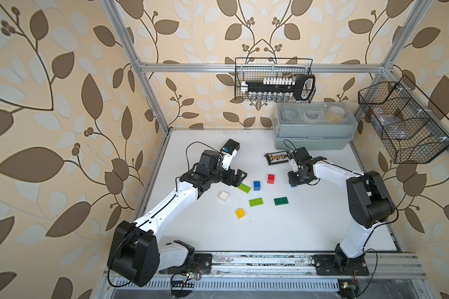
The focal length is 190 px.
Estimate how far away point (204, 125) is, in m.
1.25
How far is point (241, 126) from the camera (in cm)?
125.2
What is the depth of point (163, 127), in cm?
122.9
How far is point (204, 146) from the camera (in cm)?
70.3
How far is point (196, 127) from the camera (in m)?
1.26
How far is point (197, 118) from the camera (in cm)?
119.7
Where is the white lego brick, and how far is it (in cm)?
(223, 196), 90.4 cm
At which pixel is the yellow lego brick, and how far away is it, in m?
(240, 212), 0.869 m
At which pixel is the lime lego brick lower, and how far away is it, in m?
(255, 202), 0.916 m
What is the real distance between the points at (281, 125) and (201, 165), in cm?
50.0
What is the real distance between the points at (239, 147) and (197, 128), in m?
0.34
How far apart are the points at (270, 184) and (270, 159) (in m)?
0.15
